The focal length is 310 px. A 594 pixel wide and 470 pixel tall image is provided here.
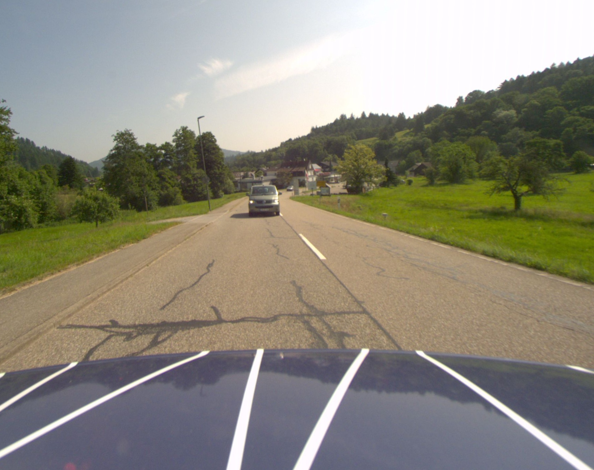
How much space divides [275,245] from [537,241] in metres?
23.6

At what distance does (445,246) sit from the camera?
9745 mm

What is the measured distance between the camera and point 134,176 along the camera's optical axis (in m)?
59.5

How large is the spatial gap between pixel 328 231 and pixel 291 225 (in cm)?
225

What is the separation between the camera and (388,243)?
10565mm

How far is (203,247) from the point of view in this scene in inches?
368

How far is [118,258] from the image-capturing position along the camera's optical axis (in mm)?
7795

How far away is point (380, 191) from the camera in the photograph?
7459 centimetres

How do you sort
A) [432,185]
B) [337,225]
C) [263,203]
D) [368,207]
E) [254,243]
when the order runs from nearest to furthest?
[254,243], [337,225], [263,203], [368,207], [432,185]

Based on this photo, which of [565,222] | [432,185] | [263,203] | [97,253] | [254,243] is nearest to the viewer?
[97,253]

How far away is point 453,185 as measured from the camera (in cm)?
8115

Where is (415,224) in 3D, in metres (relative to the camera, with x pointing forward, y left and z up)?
(31.48, -11.07, 1.14)

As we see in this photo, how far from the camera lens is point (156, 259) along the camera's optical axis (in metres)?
7.42

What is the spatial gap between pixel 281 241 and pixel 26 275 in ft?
22.5

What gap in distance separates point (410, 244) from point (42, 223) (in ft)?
177

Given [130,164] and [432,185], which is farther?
[432,185]

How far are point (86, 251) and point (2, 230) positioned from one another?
45.2 metres

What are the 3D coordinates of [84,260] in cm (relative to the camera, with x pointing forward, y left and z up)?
(699, 510, -61)

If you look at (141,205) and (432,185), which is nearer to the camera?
(141,205)

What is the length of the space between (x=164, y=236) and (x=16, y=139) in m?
48.3

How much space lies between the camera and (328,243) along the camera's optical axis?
1012cm

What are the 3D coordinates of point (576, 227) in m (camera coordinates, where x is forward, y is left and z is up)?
(29.70, -23.51, 0.93)

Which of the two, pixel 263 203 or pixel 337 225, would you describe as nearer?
pixel 337 225
